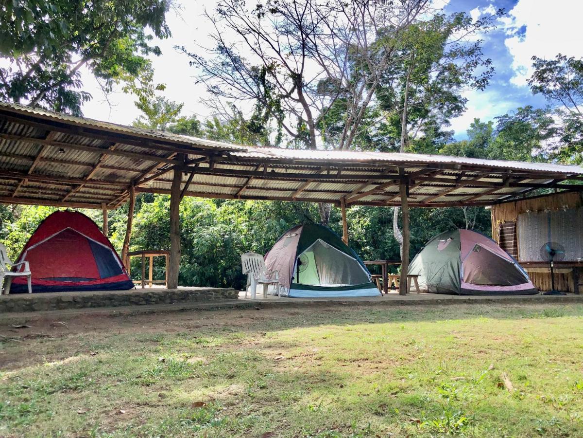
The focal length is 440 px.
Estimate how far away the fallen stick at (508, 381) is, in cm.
304.7
